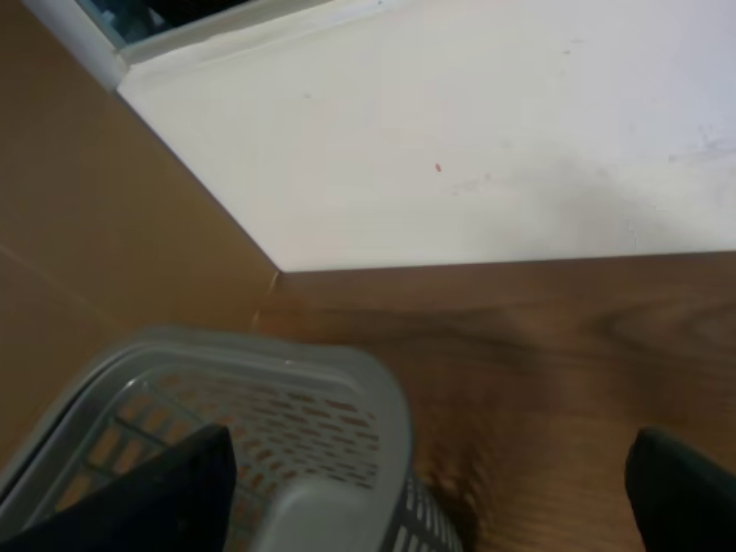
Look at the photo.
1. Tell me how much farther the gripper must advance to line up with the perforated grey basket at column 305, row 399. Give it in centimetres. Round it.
21
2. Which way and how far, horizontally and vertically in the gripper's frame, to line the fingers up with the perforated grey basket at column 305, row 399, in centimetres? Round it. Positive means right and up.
(-9, -16)
